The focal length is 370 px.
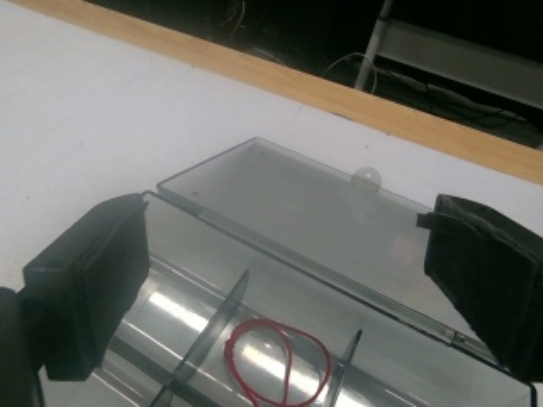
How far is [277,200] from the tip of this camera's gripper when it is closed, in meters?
0.14

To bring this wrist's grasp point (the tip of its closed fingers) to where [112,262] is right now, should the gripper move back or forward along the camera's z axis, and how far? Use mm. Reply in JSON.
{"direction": "back", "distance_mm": 39}

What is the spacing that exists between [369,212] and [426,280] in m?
0.06

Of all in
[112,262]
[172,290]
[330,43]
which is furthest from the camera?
[330,43]

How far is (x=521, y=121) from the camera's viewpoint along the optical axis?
1.58 m

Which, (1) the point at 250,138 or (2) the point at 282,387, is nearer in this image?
(2) the point at 282,387

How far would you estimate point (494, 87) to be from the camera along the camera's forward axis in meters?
1.45

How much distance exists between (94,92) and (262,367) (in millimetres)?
270

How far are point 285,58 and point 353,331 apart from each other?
5.171ft

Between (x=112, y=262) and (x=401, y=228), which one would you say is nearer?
(x=112, y=262)

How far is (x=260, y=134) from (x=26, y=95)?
0.20m

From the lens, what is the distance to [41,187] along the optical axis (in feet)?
0.76

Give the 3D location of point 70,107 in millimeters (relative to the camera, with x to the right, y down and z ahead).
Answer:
(-165, -79, 294)

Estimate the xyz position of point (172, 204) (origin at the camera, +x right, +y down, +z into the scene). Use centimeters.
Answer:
(-5.0, 0.0, 18.4)

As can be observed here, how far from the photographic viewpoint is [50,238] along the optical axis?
0.678 feet

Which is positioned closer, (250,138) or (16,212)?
(16,212)

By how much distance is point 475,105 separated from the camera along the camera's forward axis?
5.253 ft

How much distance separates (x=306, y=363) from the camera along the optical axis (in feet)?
0.57

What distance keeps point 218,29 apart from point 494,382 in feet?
5.74

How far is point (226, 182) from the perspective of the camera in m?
0.26

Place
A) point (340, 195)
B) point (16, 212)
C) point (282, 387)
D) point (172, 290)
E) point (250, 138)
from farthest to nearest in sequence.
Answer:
1. point (250, 138)
2. point (340, 195)
3. point (16, 212)
4. point (172, 290)
5. point (282, 387)

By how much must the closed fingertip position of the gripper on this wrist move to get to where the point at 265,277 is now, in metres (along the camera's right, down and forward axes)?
(-0.008, 0.034, 0.091)

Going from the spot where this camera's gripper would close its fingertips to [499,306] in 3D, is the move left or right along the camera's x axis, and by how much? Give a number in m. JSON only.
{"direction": "right", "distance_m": 0.042}

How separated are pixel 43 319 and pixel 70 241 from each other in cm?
1.5

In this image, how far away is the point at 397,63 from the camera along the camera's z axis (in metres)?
1.56

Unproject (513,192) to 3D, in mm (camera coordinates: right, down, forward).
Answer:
(188, -9, 293)

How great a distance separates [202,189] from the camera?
9.78 inches
